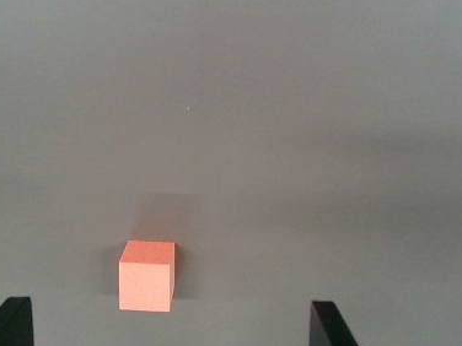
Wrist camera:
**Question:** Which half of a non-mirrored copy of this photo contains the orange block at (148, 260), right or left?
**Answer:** left

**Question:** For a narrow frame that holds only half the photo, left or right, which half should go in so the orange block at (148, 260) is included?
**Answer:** left

